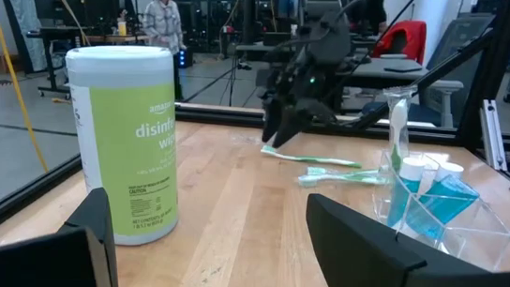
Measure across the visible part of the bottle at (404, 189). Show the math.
True size ≈ 7.7 cm
Opposite edges: (396, 222), (413, 158)
Size in the image = sqrt((413 - 396)^2 + (222 - 158)^2) = 66 px
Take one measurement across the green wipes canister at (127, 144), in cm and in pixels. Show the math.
True size ≈ 9.7 cm
Opposite edges: (80, 146), (174, 143)
Size in the image = sqrt((174 - 80)^2 + (146 - 143)^2) = 94 px
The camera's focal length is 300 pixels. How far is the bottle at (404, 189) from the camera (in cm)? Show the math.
Distance = focal length * true size / size in the image = 300 * 7.7 / 66 = 35.0 cm
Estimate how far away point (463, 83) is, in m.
1.636
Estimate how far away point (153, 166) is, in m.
0.320
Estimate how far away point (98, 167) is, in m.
0.311
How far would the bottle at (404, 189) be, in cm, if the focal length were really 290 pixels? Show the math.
Distance = focal length * true size / size in the image = 290 * 7.7 / 66 = 33.8 cm
